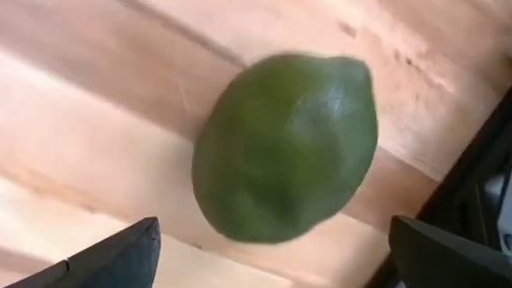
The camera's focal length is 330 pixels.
Determine the left-right offset of the green avocado located at x=283, y=146 from the fingertips. I need it in centimetres. Answer in JSON. Positive means right. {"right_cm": 0.3}
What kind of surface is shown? It is a light brown wooden surface made of planks or strips.
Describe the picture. A smooth green fruit that looks like an avocado sits on light wooden boards, with dark gripper fingers at the lower edges and a black object at the right.
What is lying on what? A green, avocado-like fruit is lying on a wooden surface.
